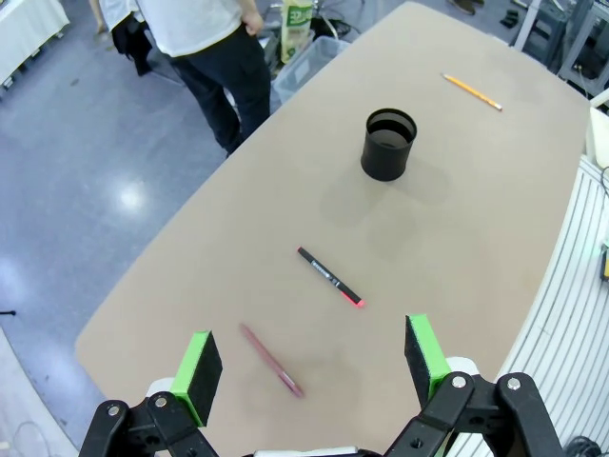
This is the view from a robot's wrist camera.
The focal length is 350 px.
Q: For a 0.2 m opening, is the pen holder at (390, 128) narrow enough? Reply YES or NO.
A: YES.
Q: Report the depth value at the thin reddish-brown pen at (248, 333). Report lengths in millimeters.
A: 508 mm.
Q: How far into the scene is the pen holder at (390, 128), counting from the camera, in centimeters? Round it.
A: 56 cm.
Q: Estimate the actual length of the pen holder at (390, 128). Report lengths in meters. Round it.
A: 0.12 m.
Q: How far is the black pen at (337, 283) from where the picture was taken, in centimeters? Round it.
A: 53 cm.
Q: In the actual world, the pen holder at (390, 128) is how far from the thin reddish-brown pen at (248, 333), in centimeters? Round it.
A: 41 cm.
